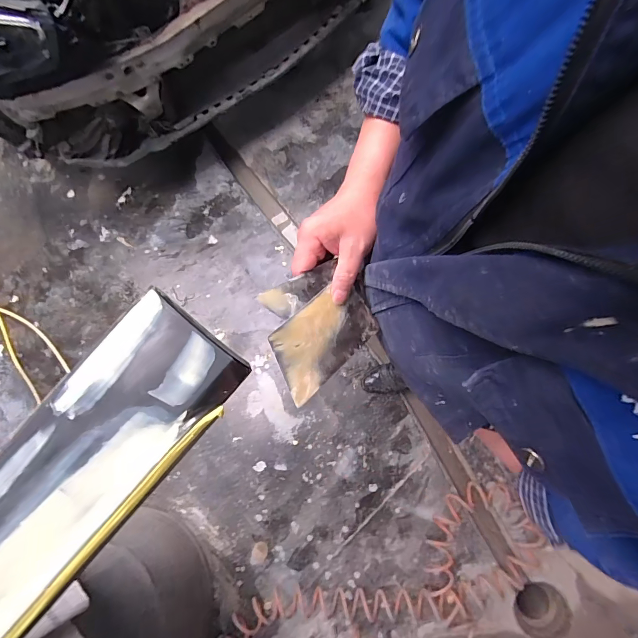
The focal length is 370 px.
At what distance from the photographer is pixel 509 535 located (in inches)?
45.59

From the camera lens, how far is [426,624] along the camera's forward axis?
1145 mm

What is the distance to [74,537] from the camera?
1.253 ft

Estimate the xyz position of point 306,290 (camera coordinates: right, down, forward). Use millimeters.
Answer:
(-12, -27, 358)

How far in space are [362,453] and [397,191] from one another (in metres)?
1.13

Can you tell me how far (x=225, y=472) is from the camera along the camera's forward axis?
1293 millimetres

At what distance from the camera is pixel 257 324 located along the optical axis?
1413 millimetres

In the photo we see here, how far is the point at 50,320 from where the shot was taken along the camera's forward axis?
1.44 metres

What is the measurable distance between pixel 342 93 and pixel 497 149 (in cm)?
160.0

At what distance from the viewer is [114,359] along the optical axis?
407 millimetres

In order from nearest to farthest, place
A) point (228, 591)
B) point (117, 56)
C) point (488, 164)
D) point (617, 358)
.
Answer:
point (617, 358) < point (488, 164) < point (117, 56) < point (228, 591)

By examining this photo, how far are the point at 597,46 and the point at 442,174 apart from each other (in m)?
0.10

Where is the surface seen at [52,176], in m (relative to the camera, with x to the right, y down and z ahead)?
(-1.100, -0.587, 1.546)

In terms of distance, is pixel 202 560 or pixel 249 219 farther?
pixel 249 219

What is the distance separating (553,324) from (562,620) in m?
1.44

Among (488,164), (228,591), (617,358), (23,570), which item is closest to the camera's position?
(617,358)

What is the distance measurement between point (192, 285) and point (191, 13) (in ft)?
2.76

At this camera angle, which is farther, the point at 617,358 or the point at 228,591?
the point at 228,591

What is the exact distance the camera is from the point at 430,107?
0.709 ft

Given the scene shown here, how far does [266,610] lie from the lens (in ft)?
3.87

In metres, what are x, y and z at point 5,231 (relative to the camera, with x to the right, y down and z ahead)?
(-1.281, -0.358, 1.535)

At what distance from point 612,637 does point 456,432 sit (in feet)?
4.06

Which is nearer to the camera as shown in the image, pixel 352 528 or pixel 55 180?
pixel 352 528
